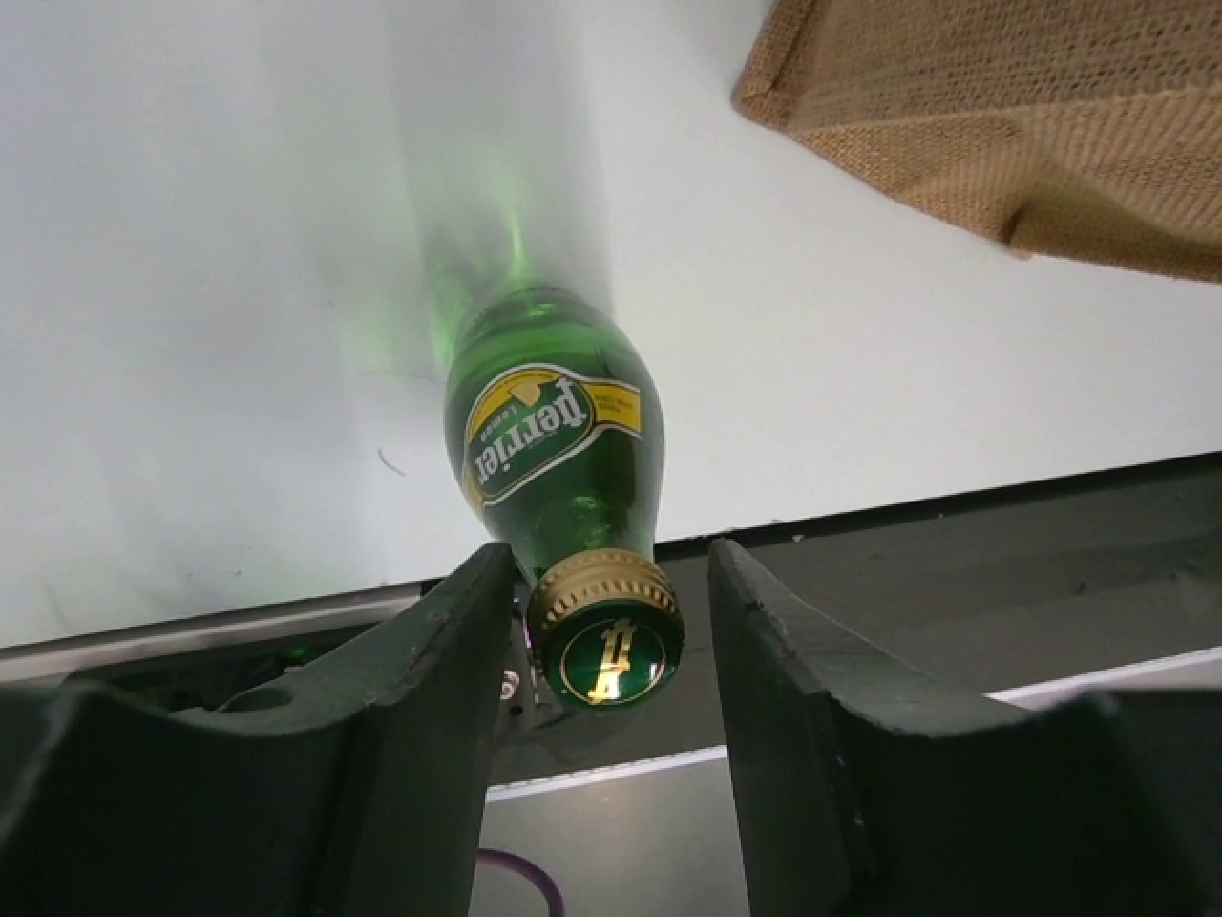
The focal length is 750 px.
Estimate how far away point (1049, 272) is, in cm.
32.3
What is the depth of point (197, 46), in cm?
23.7
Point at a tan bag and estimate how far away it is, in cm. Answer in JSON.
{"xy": [1110, 172], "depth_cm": 20.7}
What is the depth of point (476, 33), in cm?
25.0
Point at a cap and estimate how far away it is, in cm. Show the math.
Location: (604, 621)
Opposite edges: (583, 553), (627, 704)
Size in the image = √((627 − 583)² + (704 − 553)²) = 157 px
Actual size ≈ 2.8 cm
Distance from the camera = focal length × actual size / size in the image = 750 × 2.8 / 157 = 13.4 cm
